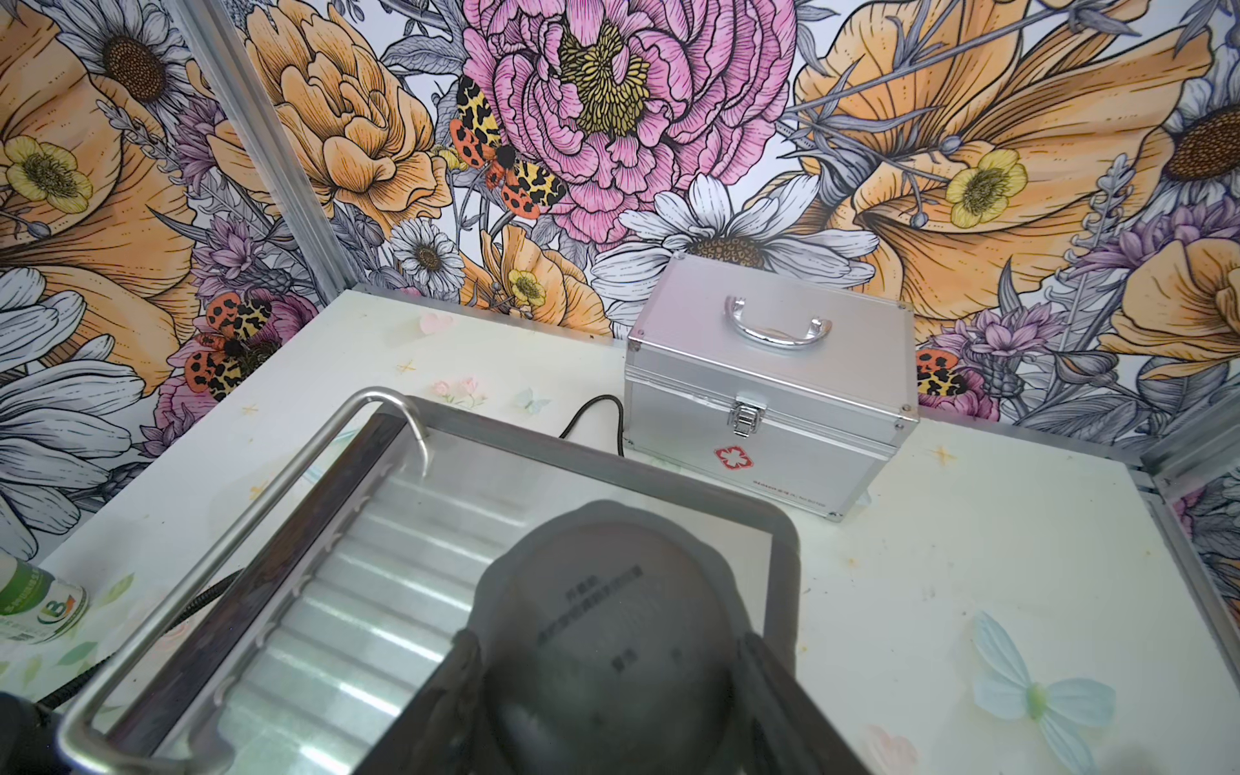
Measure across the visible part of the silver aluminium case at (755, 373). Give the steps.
True size ≈ 25.5 cm
Endpoints: (632, 331), (914, 429)
Size in pixels = sqrt((914 - 632)^2 + (429 - 331)^2) = 299 px
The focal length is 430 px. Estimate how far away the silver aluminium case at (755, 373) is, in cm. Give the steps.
Distance from the camera = focal length * true size / size in pixels = 430 * 25.5 / 299 = 36.7 cm
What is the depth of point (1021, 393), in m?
0.540
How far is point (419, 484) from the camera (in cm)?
18.9
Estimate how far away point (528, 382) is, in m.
0.599
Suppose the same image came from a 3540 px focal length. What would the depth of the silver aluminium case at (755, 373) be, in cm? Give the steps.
Distance from the camera = focal length * true size / size in pixels = 3540 * 25.5 / 299 = 301.9 cm
